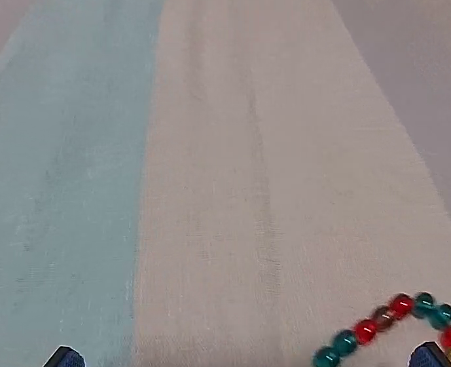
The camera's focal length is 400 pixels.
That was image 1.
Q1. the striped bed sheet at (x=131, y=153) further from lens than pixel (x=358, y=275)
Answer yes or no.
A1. Yes

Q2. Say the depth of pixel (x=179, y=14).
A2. 0.306m

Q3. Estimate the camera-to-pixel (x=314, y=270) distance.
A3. 0.156m

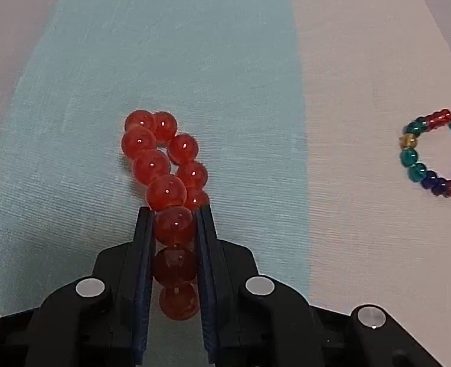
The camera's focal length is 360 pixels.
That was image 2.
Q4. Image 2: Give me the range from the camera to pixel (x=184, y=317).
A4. 0.114m

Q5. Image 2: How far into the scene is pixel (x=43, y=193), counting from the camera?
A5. 0.141m

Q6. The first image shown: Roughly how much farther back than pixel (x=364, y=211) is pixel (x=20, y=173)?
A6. 0.028m

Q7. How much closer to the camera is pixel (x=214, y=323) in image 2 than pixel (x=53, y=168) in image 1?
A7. 0.128m

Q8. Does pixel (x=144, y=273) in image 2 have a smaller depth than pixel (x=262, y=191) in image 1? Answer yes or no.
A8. Yes

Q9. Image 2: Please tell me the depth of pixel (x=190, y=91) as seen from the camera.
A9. 0.175m

